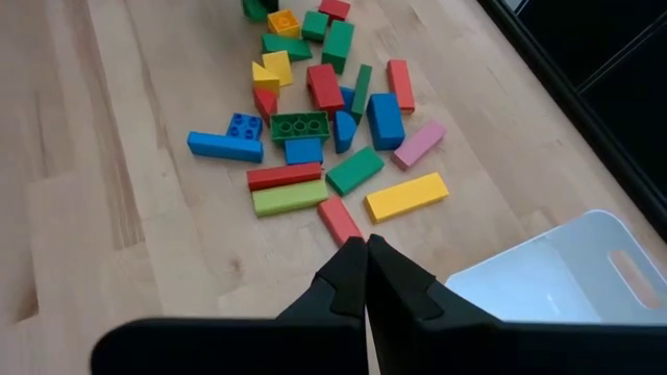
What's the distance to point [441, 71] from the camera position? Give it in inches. about 18.1 inches
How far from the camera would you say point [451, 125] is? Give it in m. about 0.425 meters
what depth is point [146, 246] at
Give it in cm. about 32.2 centimeters
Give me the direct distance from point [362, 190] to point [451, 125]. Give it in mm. about 153 millimeters
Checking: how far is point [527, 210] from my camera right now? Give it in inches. about 15.3 inches
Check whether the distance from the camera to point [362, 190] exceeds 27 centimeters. yes
